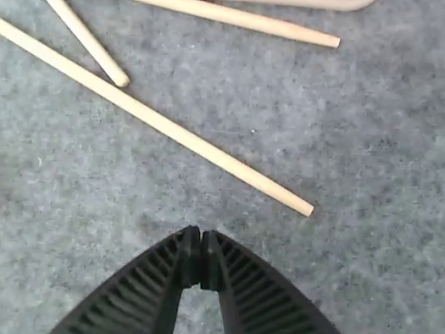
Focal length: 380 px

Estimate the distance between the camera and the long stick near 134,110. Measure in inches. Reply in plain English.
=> I'd say 5.9 in.
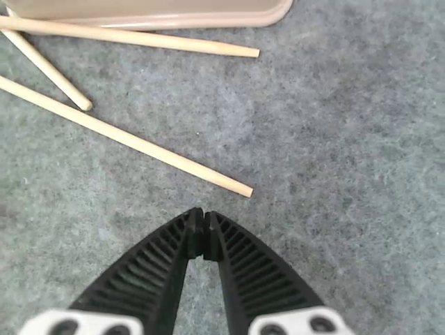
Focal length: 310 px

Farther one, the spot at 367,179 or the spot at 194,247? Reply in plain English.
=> The spot at 367,179.
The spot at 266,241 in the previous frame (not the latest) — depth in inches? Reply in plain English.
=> About 5.5 in from the camera.
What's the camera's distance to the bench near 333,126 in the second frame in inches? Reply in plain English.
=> Estimated at 5.8 in.
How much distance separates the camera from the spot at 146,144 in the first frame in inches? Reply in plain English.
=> It's about 5.9 in away.
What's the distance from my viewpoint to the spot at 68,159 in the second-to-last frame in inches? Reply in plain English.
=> Roughly 5.9 in from the viewpoint.
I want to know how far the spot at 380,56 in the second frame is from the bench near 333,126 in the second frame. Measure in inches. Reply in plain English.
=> I get 1.7 in.
